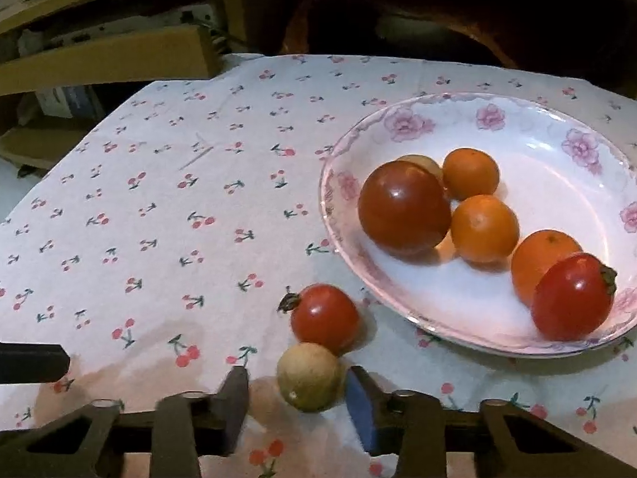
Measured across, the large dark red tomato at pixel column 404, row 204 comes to 4 cm.
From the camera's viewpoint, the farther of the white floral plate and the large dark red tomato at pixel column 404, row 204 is the white floral plate.
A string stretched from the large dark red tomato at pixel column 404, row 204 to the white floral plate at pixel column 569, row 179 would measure 12 cm.
